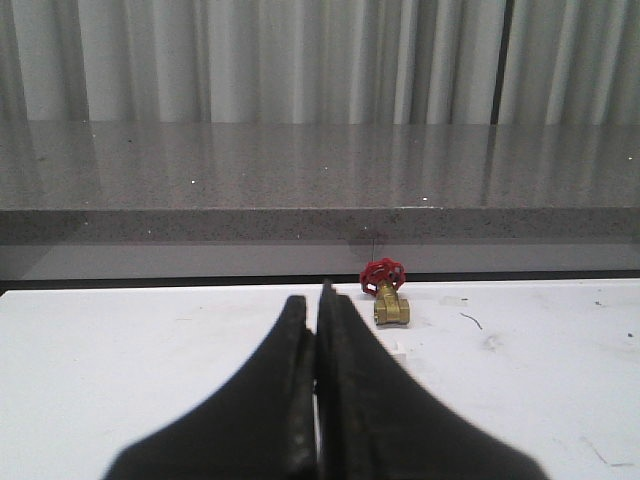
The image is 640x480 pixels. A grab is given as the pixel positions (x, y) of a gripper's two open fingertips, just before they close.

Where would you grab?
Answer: [[360, 294], [424, 305]]

